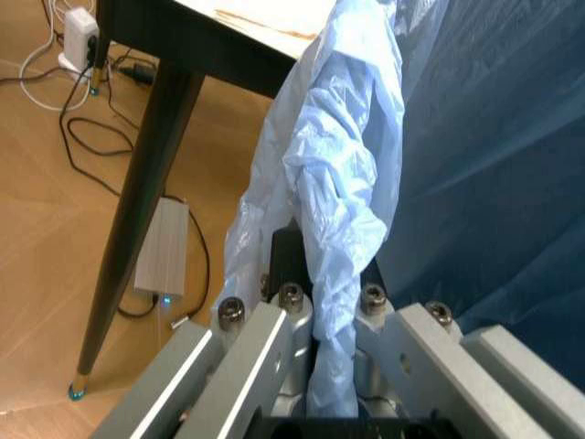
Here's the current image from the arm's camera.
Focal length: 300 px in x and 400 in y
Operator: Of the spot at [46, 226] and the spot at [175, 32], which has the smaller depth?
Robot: The spot at [175, 32].
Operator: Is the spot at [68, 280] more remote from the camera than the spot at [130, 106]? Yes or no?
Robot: No.
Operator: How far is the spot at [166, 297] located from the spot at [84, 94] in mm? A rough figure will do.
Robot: 621 millimetres.
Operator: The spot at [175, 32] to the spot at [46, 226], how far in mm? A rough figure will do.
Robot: 810 millimetres.
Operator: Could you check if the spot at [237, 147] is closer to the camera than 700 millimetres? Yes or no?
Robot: No.
